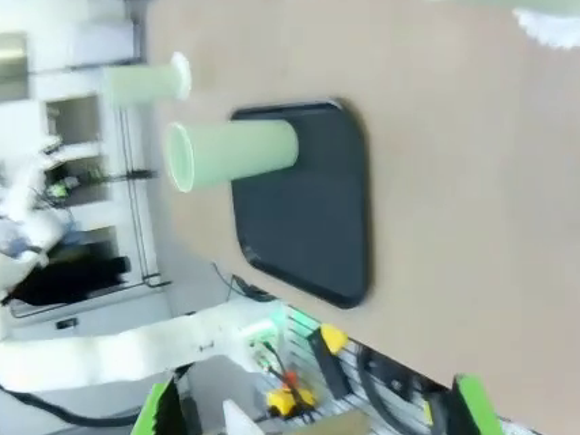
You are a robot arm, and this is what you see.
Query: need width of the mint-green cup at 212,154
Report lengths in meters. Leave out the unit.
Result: 0.074
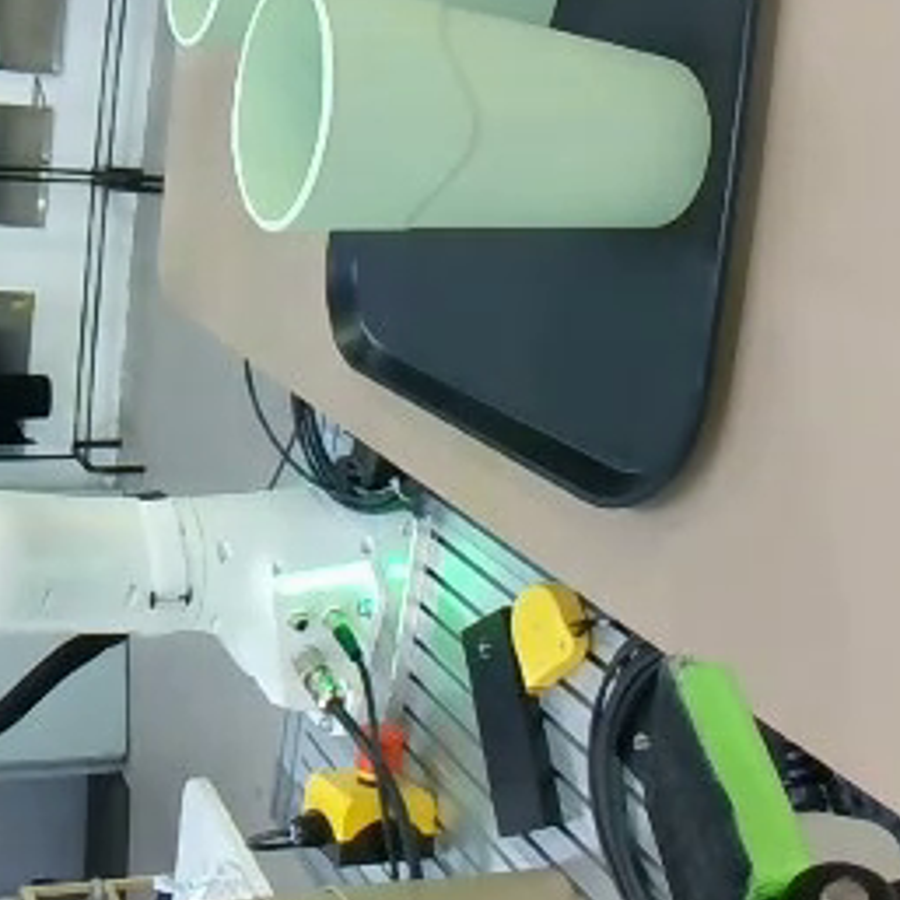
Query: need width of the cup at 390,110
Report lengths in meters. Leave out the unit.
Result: 0.072
